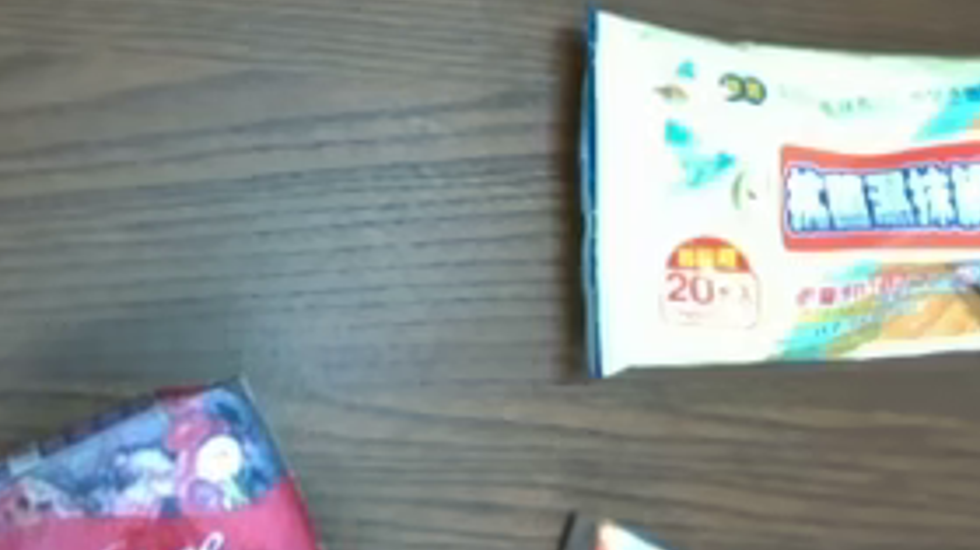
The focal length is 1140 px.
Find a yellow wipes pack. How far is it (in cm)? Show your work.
Location: (834, 194)
Edges: (829, 357), (846, 53)
Apparent span = sqrt((846 - 829)^2 + (357 - 53)^2) = 304 px
True span ≈ 11.9 cm
Depth = focal length * true span / apparent span = 1140 * 11.9 / 304 = 44.6 cm
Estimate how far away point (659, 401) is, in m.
0.442
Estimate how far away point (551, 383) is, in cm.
43.5
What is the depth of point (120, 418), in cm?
35.4
